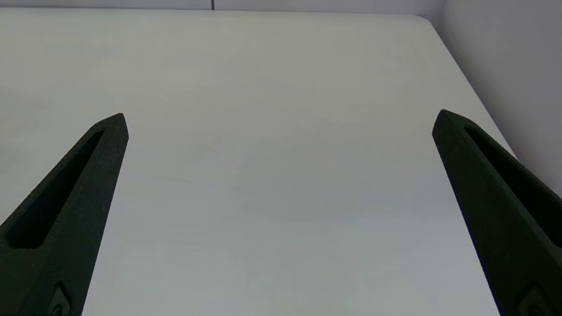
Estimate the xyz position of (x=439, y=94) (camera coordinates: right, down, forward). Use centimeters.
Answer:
(22.3, -9.0, 58.2)

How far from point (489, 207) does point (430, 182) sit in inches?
14.60

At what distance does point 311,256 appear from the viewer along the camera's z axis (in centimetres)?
37.5

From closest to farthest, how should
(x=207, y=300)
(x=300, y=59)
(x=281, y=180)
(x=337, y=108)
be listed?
(x=207, y=300), (x=281, y=180), (x=337, y=108), (x=300, y=59)

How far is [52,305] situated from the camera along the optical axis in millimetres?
73

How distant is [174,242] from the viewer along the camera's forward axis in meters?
0.372

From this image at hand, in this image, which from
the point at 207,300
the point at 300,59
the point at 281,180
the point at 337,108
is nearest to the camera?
the point at 207,300

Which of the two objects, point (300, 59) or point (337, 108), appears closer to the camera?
point (337, 108)

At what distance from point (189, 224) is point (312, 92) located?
0.274 meters

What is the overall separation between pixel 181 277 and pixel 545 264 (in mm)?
310

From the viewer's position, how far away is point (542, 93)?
521mm

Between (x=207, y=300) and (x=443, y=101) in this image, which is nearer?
(x=207, y=300)

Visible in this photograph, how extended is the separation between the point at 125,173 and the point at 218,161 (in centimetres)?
10.5

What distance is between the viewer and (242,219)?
0.399m

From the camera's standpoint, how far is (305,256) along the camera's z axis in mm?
375

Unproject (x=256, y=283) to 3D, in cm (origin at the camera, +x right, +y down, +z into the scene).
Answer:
(-2.2, 10.9, 35.1)

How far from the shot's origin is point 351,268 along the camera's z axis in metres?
0.369

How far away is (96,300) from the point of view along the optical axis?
0.326 meters

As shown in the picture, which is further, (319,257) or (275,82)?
(275,82)

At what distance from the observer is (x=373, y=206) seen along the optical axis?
0.424 meters

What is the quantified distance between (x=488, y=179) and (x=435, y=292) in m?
0.292

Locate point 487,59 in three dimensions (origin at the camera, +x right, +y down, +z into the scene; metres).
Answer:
(0.314, -0.152, 0.630)

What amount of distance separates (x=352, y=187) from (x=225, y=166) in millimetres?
141
